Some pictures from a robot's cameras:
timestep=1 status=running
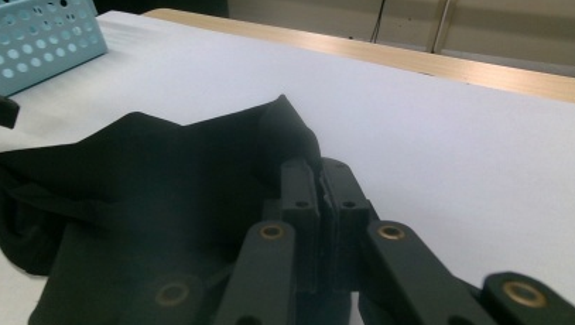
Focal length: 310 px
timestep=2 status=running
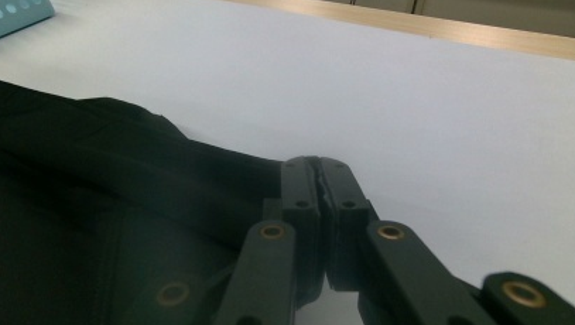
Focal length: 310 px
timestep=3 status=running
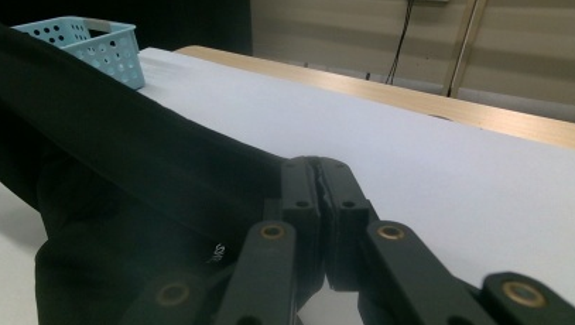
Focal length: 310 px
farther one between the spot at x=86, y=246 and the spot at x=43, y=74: the spot at x=86, y=246
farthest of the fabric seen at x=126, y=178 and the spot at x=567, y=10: the spot at x=567, y=10
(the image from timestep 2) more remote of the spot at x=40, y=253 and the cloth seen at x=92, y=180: the cloth seen at x=92, y=180
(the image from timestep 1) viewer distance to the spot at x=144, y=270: 17.3 centimetres
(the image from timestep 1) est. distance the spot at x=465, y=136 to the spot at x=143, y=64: 36.7 centimetres
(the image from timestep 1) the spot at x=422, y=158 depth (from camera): 23.9 centimetres
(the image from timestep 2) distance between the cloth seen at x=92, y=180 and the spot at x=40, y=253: 4.5 centimetres
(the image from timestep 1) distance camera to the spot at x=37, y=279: 17.9 centimetres
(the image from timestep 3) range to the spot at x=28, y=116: 17.2 centimetres
